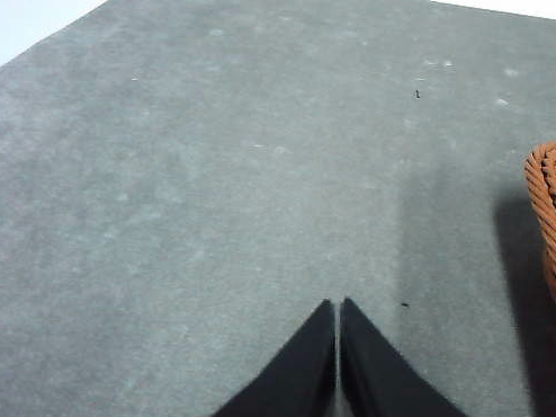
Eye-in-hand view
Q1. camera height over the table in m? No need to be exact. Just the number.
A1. 0.21

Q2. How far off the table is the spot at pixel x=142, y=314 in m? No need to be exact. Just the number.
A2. 0.00

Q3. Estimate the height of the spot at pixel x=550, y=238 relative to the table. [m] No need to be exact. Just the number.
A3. 0.06

